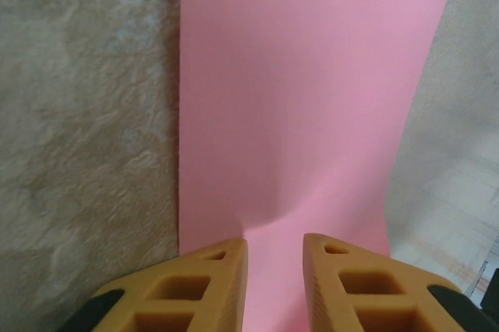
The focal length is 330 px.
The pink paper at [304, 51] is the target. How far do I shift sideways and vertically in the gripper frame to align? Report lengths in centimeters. Right 0.8 centimeters, up 5.4 centimeters.
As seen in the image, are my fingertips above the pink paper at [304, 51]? No.
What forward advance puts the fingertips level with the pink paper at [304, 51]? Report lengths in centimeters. 0.9 centimeters.
